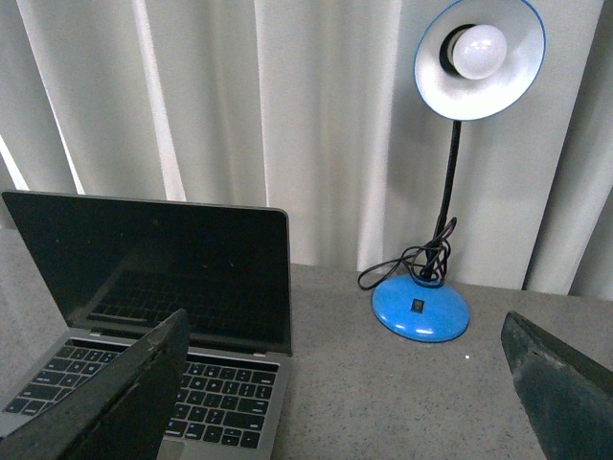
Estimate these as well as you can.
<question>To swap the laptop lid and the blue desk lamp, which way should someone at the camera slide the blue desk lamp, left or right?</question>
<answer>Left</answer>
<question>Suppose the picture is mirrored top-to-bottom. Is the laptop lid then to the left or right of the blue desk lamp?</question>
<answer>Left</answer>
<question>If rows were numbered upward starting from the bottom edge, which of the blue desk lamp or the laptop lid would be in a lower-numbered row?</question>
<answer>The laptop lid</answer>
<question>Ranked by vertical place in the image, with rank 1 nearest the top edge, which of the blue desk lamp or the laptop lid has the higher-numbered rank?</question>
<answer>The laptop lid</answer>
